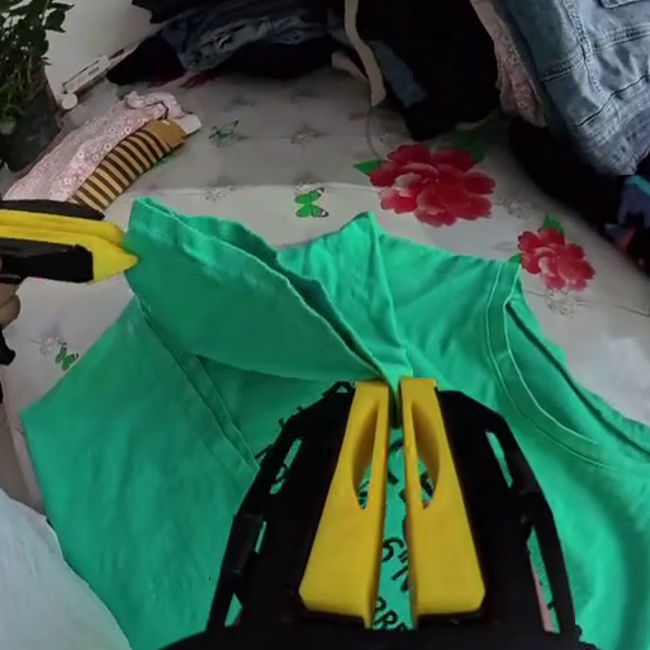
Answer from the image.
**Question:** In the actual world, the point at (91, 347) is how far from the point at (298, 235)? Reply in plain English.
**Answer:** Approximately 25.4 cm.

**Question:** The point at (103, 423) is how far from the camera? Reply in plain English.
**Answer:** Its depth is about 30.2 cm.

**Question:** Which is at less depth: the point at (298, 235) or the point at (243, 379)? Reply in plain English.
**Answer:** I'd say the point at (243, 379).

